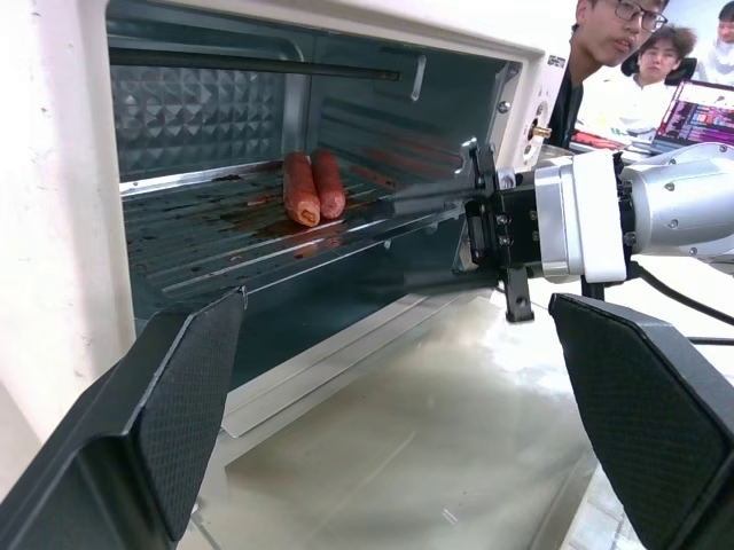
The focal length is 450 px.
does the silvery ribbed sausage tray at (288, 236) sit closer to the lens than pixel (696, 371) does No.
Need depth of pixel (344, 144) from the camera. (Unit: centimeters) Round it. 42 cm.
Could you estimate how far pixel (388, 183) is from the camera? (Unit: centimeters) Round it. 40 cm.
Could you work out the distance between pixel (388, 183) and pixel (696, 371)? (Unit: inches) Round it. 14 in.
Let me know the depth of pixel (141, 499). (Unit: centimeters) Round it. 6 cm.
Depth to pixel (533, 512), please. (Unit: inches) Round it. 9 in.
